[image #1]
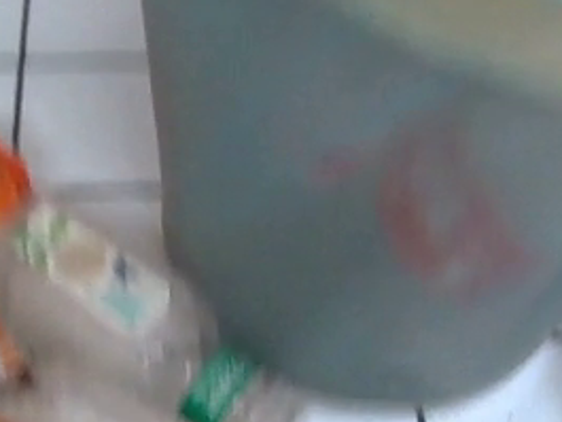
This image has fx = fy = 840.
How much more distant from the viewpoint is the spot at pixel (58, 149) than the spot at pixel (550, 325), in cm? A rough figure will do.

About 12 centimeters.

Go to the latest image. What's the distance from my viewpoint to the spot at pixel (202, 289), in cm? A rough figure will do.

About 37 centimeters.

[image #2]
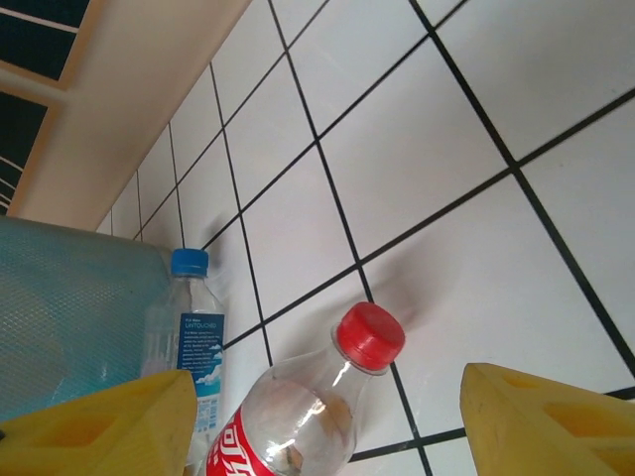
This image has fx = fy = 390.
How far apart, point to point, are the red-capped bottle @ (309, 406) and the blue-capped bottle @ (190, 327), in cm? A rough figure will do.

About 15 centimeters.

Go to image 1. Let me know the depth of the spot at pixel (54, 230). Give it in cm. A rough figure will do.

About 37 centimeters.

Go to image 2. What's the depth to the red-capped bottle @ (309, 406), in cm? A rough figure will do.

About 19 centimeters.

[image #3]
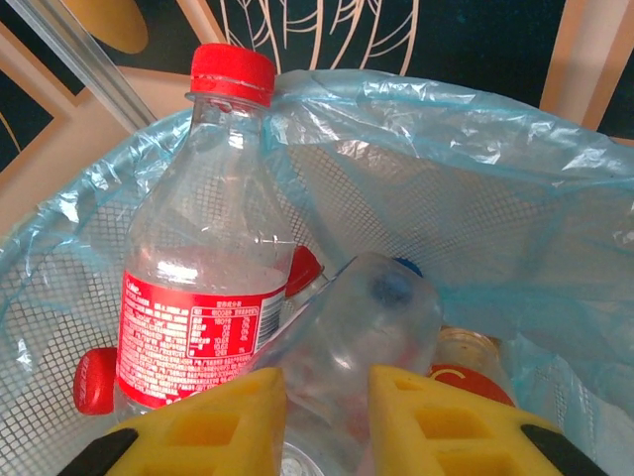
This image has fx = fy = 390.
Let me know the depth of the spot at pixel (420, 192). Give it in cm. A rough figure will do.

About 16 centimeters.

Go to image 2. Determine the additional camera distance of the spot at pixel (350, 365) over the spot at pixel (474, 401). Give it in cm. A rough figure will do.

About 10 centimeters.

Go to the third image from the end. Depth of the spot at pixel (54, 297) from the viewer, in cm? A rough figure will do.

About 35 centimeters.

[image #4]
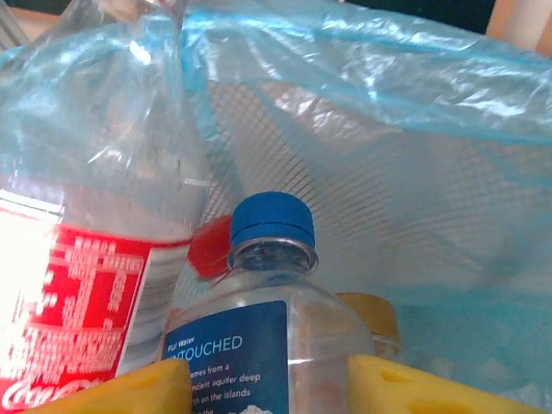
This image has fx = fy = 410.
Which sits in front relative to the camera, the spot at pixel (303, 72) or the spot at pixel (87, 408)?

The spot at pixel (87, 408).

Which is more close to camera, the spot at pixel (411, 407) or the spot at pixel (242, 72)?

The spot at pixel (411, 407).

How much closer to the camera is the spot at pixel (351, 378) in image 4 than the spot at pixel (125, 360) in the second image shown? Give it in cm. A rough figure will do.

23 centimeters.

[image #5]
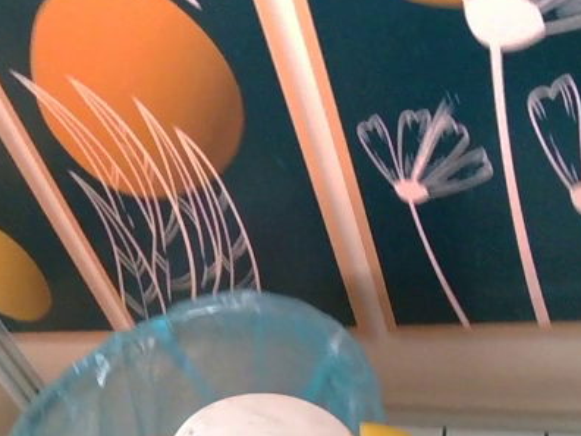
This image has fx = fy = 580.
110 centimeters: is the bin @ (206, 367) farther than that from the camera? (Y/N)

N.

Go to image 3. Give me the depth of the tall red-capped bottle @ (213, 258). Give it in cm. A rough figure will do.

About 14 centimeters.

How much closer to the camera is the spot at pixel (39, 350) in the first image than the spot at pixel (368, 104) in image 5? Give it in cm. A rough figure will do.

16 centimeters.

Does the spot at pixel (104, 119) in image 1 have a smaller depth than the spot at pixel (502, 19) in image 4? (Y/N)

N.

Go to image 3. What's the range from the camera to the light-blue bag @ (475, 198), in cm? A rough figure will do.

About 15 centimeters.

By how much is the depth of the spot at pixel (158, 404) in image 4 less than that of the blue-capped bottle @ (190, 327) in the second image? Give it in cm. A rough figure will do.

23 centimeters.

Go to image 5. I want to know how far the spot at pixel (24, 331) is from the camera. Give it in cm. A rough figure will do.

About 85 centimeters.

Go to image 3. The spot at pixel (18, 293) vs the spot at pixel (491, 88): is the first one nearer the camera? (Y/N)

Y.

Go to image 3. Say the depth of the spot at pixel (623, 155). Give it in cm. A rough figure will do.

About 10 centimeters.

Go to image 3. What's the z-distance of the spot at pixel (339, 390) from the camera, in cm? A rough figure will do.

About 11 centimeters.

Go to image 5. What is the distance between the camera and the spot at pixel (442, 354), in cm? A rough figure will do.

About 63 centimeters.

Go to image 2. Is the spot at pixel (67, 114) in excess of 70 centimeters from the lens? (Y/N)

N.

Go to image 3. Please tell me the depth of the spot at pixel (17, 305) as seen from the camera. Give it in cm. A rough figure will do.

About 15 centimeters.

